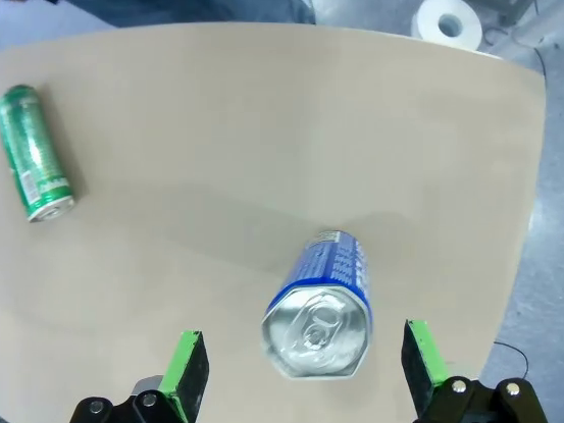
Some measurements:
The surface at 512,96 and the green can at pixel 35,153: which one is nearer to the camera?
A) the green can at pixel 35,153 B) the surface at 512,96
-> B
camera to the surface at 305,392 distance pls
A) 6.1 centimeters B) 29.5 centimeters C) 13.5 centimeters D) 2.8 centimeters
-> B
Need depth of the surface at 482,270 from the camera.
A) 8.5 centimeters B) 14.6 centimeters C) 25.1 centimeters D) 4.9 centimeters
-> C
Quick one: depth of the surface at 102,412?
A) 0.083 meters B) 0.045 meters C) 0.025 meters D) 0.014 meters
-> A
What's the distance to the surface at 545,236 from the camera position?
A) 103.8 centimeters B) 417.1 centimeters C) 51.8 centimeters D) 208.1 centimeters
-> A
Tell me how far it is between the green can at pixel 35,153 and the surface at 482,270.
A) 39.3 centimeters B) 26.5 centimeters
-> A
